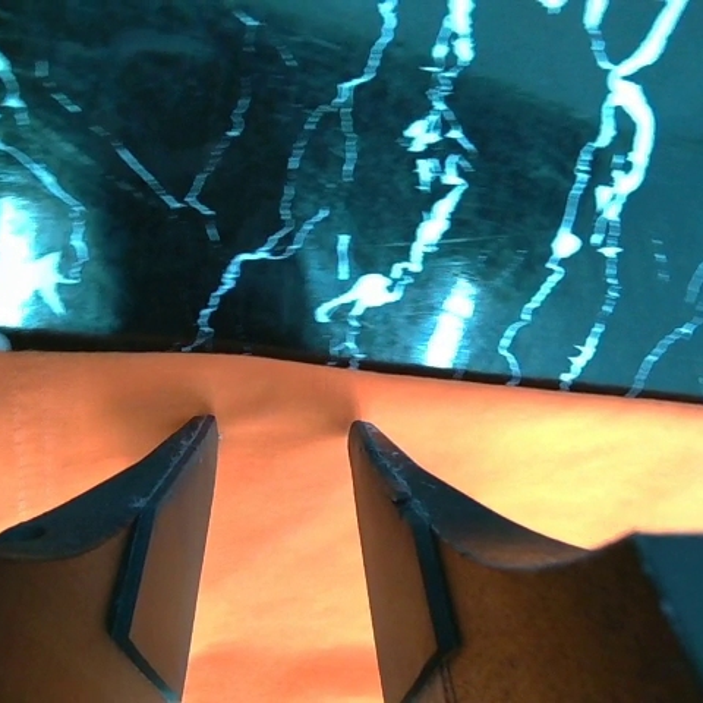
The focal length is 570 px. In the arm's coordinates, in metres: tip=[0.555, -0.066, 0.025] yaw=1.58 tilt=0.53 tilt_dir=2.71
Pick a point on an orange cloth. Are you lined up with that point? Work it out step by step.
Orange cloth: at (588, 469)
Spot straight below the gripper: (277, 420)
Gap right in the image ≈ 0.109 m
Gap up in the image ≈ -0.031 m
Image right, in the arm's axes = (cos(yaw), sin(yaw)) = (cos(1.58), sin(1.58)) = (-0.009, 1.000)
Image up, in the arm's axes = (-sin(yaw), cos(yaw)) = (-1.000, -0.009)
Move = gap right × image right + gap up × image up = 0.109 × (-0.009, 1.000) + (-0.031) × (-1.000, -0.009) = (0.030, 0.109) m
New position = tip + move = (0.555, -0.066) + (0.030, 0.109) = (0.585, 0.043) m
Distance to move = √(0.030² + 0.109²) = 0.113 m
Lined up (within 0.02 m)? 0.113 ≥ 0.02, so no
